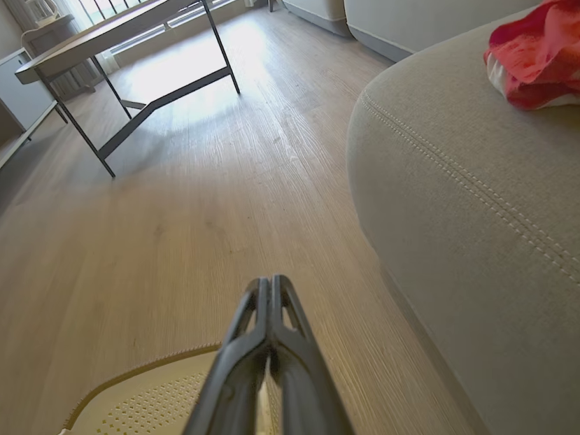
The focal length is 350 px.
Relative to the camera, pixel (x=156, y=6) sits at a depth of 114.9 cm.
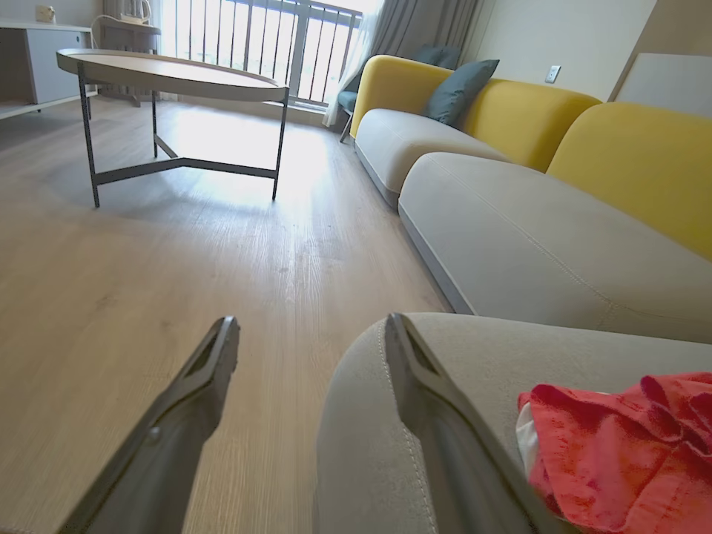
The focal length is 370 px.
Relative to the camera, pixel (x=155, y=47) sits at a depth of 257.6 cm.
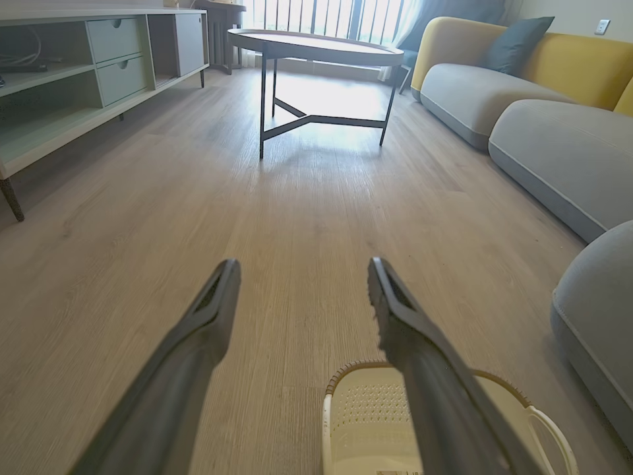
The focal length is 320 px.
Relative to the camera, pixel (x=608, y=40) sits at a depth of 159.1 cm.
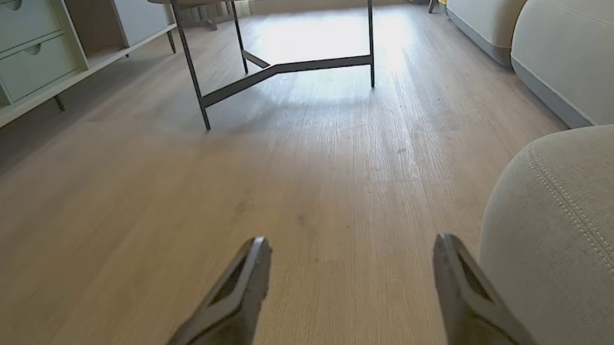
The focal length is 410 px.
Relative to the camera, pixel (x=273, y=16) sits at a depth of 322.5 cm.
